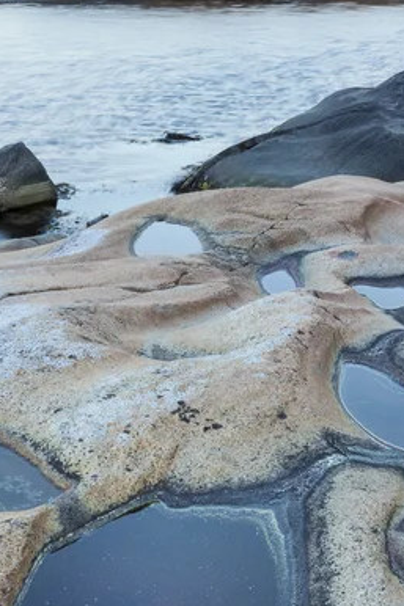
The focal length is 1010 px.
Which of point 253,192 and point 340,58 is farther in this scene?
point 340,58

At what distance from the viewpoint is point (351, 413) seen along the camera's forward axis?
3835mm

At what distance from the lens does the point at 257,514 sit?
3.21 metres

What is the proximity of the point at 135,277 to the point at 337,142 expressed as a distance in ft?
15.4

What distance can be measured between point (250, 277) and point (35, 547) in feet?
8.60

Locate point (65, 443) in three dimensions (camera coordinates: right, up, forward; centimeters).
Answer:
(-47, -48, 350)

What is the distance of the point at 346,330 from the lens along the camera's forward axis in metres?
4.34

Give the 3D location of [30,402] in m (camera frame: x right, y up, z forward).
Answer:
(-0.63, -0.37, 3.77)

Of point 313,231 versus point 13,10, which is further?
point 13,10

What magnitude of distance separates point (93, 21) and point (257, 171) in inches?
654

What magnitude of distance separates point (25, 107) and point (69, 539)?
455 inches

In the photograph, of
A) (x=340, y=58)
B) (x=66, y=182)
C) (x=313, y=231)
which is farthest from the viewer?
(x=340, y=58)

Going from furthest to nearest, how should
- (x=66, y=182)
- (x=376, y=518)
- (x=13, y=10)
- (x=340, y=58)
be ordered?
(x=13, y=10)
(x=340, y=58)
(x=66, y=182)
(x=376, y=518)

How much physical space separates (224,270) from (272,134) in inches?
189

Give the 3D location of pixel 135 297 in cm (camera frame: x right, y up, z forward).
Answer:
(-31, 3, 478)

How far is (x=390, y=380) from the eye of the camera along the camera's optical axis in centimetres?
406

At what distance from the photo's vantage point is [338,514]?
3137 millimetres

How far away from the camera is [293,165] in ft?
29.6

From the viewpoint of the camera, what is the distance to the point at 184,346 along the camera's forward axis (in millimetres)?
4246

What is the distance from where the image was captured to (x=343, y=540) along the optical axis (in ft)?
9.90

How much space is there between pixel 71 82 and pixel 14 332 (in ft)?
40.4

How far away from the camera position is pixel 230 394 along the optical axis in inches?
143

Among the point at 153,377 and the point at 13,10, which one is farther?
the point at 13,10
